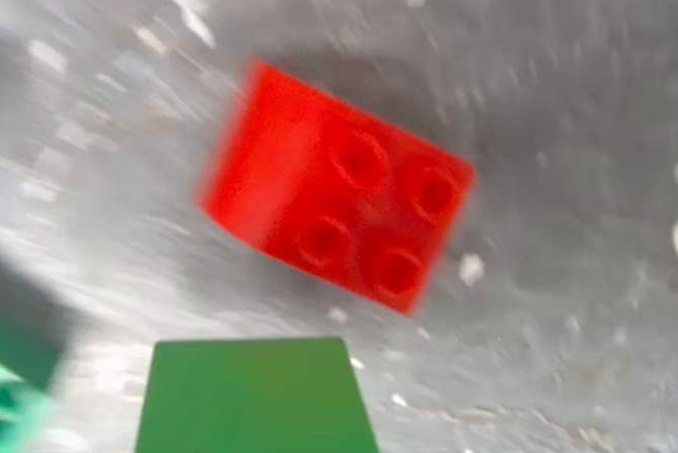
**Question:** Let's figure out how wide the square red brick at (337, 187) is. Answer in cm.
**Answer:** Approximately 3.2 cm.

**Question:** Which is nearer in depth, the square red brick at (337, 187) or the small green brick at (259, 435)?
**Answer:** The small green brick.

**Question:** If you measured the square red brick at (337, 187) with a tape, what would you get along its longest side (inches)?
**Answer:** Approximately 1.9 in.

